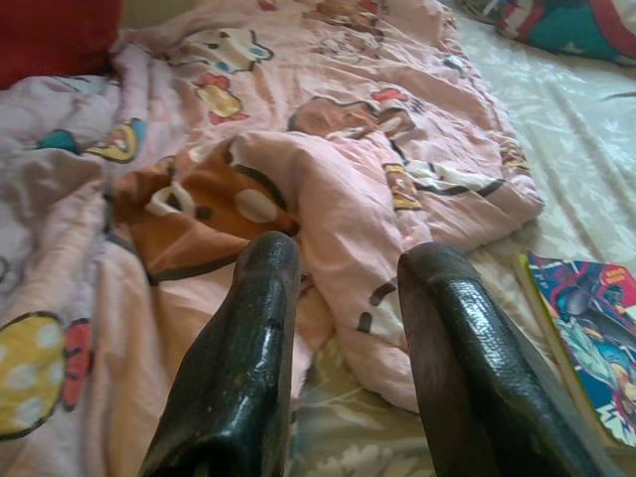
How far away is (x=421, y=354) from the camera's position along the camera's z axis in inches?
3.26

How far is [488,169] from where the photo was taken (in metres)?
0.579

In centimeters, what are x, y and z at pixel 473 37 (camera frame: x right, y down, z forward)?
(39.3, -51.8, 102.7)

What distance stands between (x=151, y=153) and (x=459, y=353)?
17.57 inches

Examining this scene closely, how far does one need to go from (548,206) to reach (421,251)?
55.8cm

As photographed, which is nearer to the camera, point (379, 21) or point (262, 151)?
point (262, 151)

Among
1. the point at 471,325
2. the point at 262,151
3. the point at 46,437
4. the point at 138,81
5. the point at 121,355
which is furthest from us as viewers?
the point at 138,81

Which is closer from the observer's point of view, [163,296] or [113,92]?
[163,296]

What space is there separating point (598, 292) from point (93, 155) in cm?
54.4

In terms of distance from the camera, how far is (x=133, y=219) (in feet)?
1.212

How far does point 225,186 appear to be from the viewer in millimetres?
374

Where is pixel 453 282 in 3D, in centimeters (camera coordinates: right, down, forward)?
(2.4, 0.8, 7.4)

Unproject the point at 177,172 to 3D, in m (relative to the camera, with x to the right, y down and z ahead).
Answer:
(-0.136, -0.063, 0.385)

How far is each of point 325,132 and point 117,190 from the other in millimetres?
310

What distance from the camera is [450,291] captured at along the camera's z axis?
2.82 inches

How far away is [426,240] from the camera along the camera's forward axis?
0.405m

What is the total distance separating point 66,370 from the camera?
27.1 cm

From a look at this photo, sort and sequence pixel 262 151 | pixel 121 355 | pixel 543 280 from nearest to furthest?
pixel 121 355
pixel 262 151
pixel 543 280

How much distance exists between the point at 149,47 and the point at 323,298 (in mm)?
640

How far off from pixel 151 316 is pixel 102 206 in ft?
0.331

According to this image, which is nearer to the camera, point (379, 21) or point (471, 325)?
point (471, 325)

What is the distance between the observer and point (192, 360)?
65mm

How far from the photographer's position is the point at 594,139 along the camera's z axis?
72.6 centimetres
